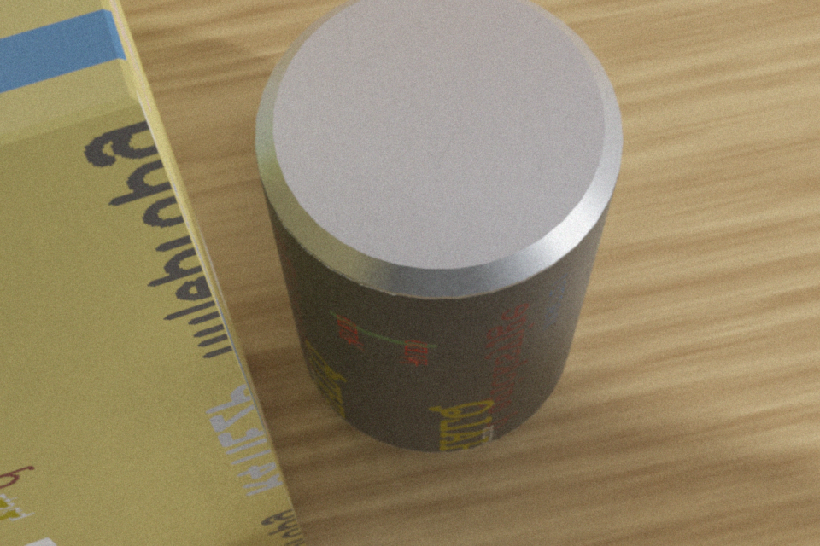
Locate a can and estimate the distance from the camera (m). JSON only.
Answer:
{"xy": [437, 209], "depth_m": 0.249}

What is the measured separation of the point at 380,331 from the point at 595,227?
4.9cm

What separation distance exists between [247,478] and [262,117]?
0.240 ft

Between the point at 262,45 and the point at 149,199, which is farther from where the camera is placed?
the point at 262,45

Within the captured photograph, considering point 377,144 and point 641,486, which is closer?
point 377,144

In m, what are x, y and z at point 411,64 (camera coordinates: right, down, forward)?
(0.000, -0.042, 0.263)

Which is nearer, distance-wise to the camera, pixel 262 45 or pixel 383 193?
pixel 383 193

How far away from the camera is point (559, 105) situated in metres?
0.259

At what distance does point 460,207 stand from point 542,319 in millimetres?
38

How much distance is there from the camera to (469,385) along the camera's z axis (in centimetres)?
29.3

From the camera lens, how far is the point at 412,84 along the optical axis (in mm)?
261

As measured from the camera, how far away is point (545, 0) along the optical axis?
1.324ft

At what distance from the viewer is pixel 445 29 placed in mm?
267

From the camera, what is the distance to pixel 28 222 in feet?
0.498

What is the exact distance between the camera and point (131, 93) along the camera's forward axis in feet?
0.455

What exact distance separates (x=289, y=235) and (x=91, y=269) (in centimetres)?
9.0

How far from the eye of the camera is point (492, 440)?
1.110 ft

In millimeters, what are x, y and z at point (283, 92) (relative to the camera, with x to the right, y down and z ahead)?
(-25, -36, 261)
